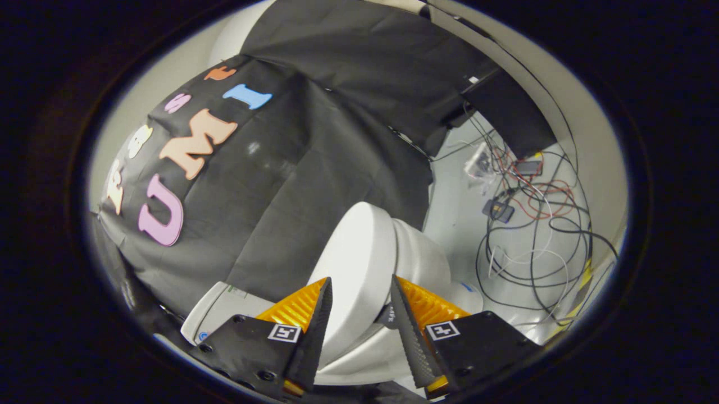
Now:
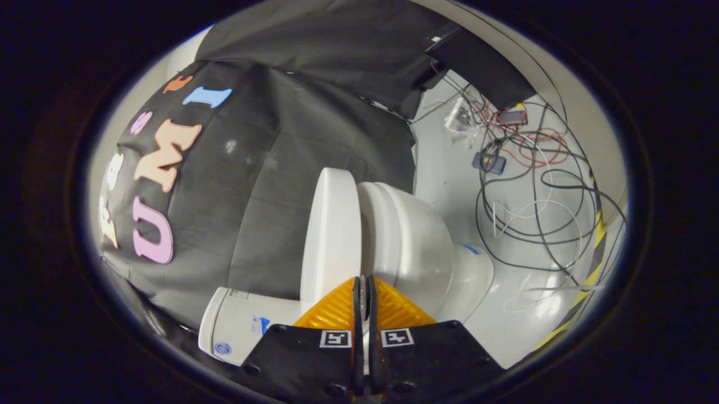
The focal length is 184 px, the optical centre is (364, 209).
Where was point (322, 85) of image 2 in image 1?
[357, 109]
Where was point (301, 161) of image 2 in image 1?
[324, 182]
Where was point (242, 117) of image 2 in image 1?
[277, 125]
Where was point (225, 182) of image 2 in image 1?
[248, 185]
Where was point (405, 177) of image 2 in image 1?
[418, 214]
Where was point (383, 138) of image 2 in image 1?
[404, 171]
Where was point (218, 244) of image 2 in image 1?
[226, 242]
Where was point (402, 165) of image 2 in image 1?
[417, 202]
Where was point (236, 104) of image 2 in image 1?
[273, 110]
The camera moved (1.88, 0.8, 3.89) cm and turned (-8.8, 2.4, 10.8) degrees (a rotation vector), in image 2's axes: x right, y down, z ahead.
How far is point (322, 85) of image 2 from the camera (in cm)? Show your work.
Match in image 1: (357, 109)
Lens distortion: too large to triangulate
Estimated depth ≈ 68.8 cm
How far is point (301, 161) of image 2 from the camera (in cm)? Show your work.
Match in image 1: (324, 182)
Lens distortion: too large to triangulate
Estimated depth ≈ 65.2 cm
